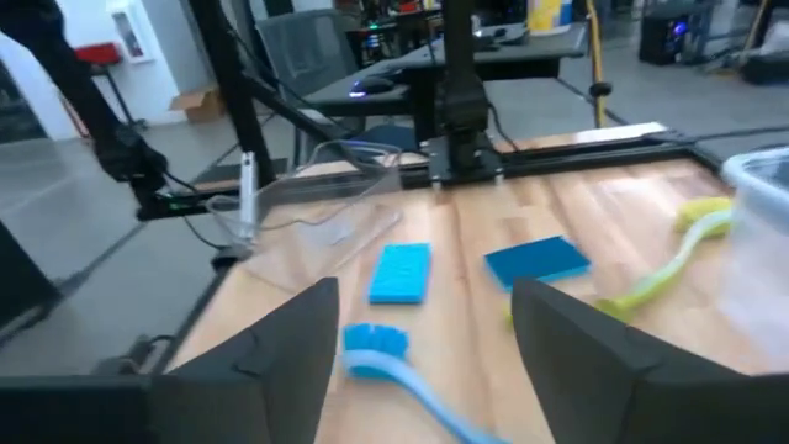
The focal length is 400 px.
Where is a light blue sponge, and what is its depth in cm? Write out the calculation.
Position in the image: (398, 285)
Opposite edges: (375, 273), (428, 273)
Size in the image = 428 - 375 = 53 px
Actual size ≈ 6.5 cm
Depth = focal length × actual size / size in the image = 400 × 6.5 / 53 = 49.1 cm
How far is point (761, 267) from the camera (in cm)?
32.4
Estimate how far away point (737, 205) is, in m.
0.327
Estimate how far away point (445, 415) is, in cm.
31.6
